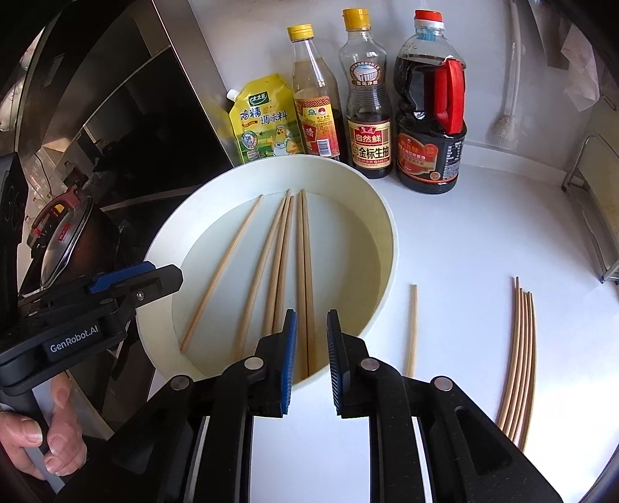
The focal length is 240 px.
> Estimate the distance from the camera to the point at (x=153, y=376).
9.7 in
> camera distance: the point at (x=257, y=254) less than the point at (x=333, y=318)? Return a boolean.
false
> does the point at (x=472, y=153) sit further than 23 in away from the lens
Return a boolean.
false
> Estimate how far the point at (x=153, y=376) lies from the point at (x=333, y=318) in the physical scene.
11.7 in
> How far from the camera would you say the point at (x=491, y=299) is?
8.2 in
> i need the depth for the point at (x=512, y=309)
7.7 in
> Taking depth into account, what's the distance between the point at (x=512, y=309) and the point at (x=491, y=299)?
1.3 in
